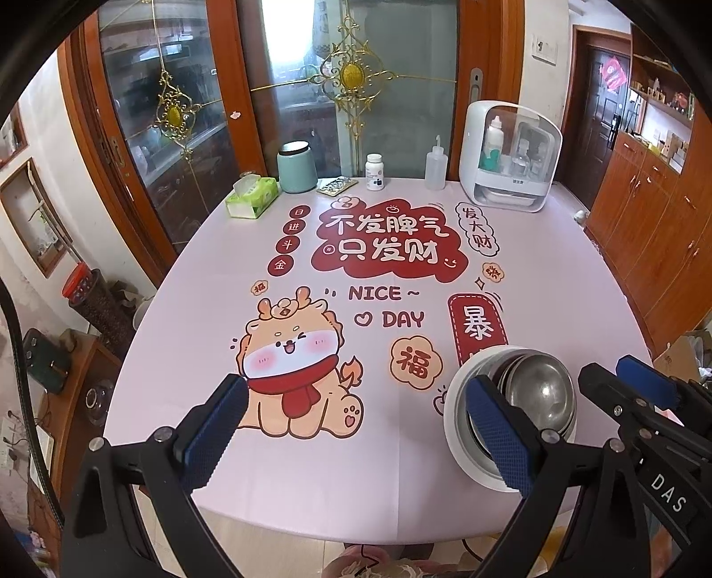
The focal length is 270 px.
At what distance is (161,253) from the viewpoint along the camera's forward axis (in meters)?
1.17

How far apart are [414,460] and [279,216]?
2.076 ft

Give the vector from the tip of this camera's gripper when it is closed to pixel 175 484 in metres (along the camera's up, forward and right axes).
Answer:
(-0.012, -0.083, -0.046)

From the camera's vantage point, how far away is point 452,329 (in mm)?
435

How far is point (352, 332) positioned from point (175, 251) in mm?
1201

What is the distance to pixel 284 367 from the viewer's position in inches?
16.05

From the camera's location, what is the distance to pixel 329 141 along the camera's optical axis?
750 millimetres

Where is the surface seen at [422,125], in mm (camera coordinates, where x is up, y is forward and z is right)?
(533, 686, 208)

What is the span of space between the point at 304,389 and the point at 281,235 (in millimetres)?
385

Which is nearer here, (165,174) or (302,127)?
(302,127)

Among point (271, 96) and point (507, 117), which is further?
point (271, 96)

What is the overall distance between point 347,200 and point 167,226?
94.4cm

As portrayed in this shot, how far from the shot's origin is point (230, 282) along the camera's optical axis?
53.3cm

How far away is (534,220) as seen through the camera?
63.5 cm

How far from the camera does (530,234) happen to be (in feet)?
1.96

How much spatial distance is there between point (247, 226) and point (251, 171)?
0.800 feet

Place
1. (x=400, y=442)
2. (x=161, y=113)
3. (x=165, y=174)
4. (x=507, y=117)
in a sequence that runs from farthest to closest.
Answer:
(x=165, y=174) > (x=161, y=113) > (x=507, y=117) > (x=400, y=442)

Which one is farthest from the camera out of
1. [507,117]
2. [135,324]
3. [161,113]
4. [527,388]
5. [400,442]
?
[135,324]

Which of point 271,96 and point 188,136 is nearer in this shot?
point 271,96

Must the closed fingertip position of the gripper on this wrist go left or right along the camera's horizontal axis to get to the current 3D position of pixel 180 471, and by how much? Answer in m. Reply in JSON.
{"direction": "left", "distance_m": 0.051}

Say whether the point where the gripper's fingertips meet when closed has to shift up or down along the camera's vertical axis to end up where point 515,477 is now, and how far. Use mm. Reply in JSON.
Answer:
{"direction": "down", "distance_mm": 22}

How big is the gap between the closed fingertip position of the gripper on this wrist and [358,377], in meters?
0.27

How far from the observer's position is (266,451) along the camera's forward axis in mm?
324

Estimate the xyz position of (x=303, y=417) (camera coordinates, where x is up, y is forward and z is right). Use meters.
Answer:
(-0.163, 0.358, -0.072)

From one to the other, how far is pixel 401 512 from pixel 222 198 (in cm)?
111.3

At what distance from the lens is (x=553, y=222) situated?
0.64 metres

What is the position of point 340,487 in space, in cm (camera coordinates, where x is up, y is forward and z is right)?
(-23.8, 29.2, -1.8)
